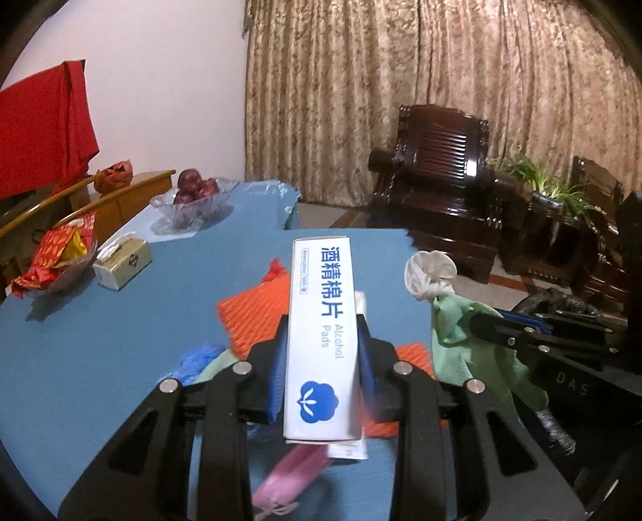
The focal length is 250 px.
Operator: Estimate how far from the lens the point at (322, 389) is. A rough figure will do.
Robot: Somewhere near 9 cm.
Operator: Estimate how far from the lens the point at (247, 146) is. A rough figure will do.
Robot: Somewhere near 232 cm.
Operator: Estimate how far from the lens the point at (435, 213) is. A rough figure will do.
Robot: Somewhere near 120 cm.
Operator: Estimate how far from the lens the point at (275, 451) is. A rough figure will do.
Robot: Somewhere near 17 cm.
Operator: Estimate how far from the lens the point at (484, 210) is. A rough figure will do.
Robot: Somewhere near 116 cm.
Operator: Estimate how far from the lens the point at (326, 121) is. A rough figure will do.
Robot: Somewhere near 195 cm.
